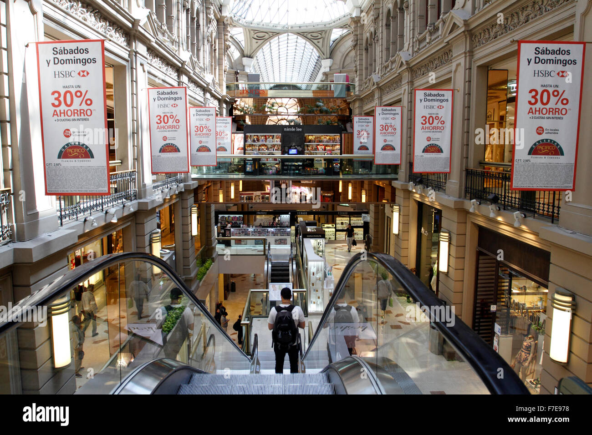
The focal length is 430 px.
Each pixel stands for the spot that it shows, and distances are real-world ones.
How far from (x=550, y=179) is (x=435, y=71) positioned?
26.6ft

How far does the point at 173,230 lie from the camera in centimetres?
1820

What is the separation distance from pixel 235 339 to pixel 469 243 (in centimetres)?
933

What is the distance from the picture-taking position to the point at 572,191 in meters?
6.53

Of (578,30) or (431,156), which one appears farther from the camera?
(431,156)

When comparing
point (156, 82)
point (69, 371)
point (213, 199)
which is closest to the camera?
point (69, 371)

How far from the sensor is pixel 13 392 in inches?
101

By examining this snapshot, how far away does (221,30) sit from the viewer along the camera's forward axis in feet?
90.7

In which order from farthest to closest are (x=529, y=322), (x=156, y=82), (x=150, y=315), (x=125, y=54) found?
(x=156, y=82), (x=125, y=54), (x=529, y=322), (x=150, y=315)

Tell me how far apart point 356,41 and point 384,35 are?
6437 millimetres

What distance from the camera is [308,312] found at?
41.4ft

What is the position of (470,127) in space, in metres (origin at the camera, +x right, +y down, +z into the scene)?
(4.40, -2.27, 10.78)

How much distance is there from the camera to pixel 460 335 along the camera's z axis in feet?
7.42

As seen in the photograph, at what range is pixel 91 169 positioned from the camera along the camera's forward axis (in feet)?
21.6

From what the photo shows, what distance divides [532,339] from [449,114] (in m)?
5.58

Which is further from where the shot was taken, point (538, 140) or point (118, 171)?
point (118, 171)

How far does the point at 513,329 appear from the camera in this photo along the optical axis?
873cm

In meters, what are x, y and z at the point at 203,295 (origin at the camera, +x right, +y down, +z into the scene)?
(-3.89, 3.30, 17.91)

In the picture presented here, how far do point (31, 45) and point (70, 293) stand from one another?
4.74 metres

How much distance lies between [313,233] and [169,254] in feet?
18.0

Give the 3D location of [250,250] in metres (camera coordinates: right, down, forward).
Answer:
(-2.29, 1.65, 21.31)

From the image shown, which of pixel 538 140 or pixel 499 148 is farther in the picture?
pixel 499 148

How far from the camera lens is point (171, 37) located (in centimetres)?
1551
